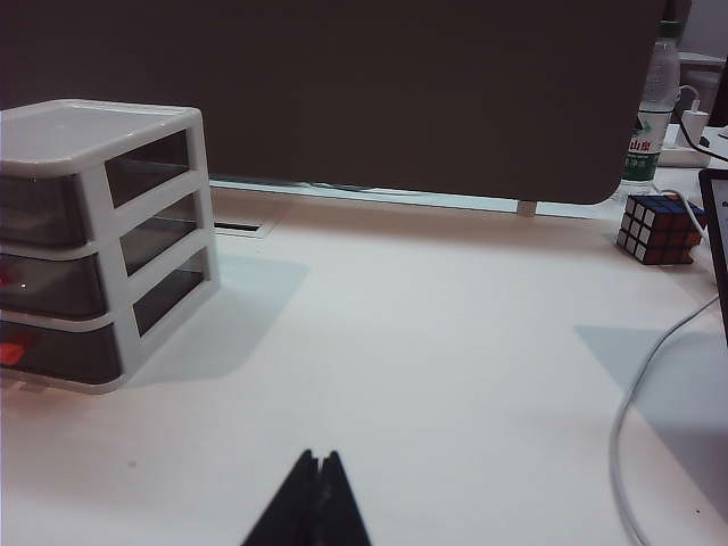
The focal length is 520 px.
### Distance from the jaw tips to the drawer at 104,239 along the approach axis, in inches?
9 inches

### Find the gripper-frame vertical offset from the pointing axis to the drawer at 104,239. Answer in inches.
down 3 inches

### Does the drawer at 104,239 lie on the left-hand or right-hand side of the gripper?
left

